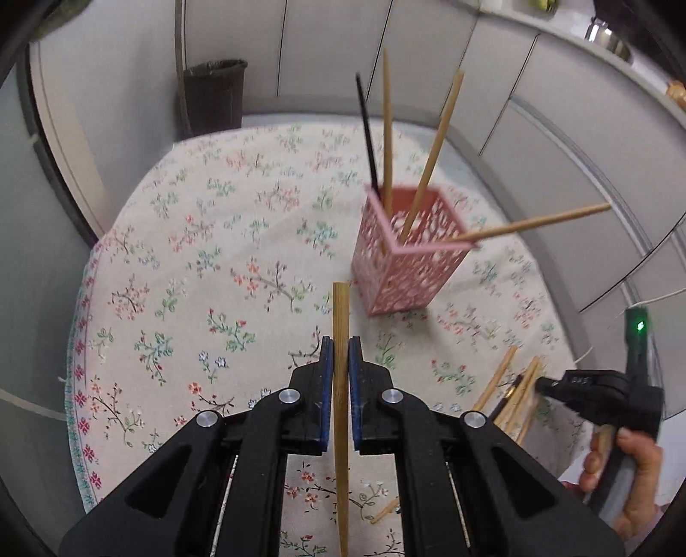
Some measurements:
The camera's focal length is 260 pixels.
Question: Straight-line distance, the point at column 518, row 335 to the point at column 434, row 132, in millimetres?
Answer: Approx. 1243mm

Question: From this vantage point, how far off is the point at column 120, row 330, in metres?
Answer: Approx. 0.194m

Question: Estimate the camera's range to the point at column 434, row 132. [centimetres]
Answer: Approx. 115.6cm

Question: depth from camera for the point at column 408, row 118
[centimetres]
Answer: Approx. 113.0cm

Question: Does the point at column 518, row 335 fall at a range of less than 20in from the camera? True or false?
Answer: True

